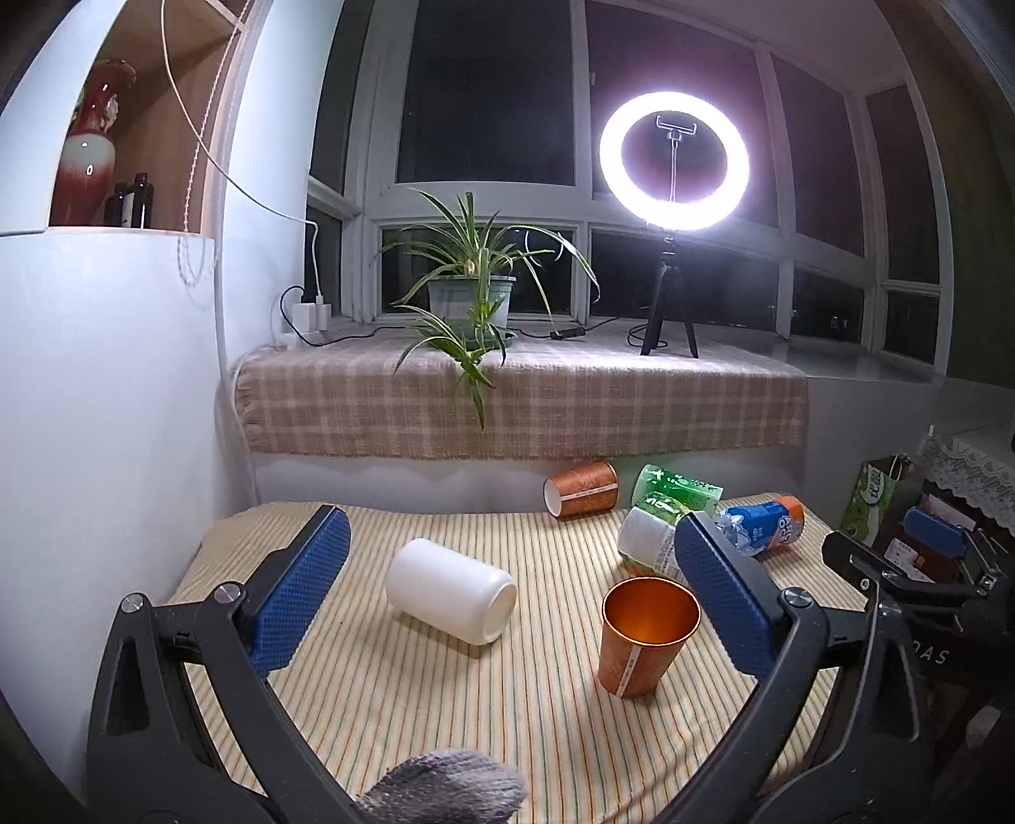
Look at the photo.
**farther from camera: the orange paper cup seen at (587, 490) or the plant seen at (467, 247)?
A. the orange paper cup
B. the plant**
B

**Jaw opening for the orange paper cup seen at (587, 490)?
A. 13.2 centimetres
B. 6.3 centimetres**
B

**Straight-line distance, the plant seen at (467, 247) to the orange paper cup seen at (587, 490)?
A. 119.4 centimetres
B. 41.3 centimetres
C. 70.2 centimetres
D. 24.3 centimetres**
B

